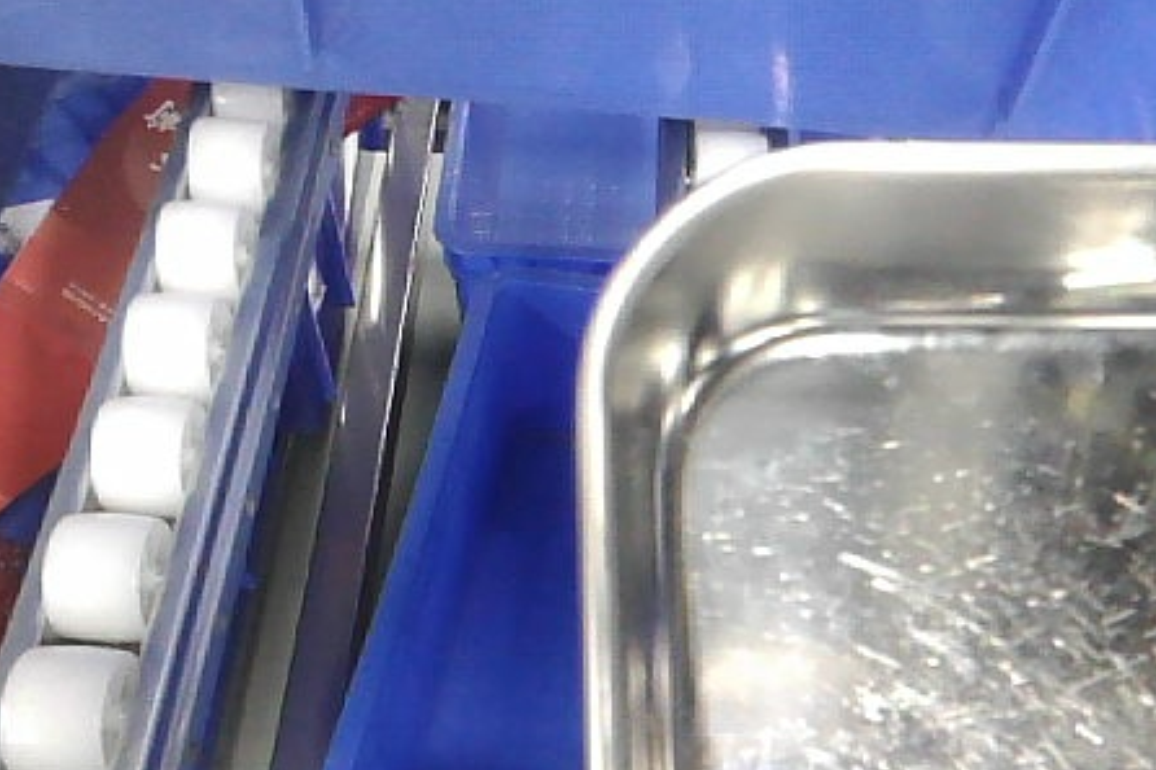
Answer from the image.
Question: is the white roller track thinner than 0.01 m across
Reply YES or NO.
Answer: NO

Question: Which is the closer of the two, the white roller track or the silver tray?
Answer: the silver tray

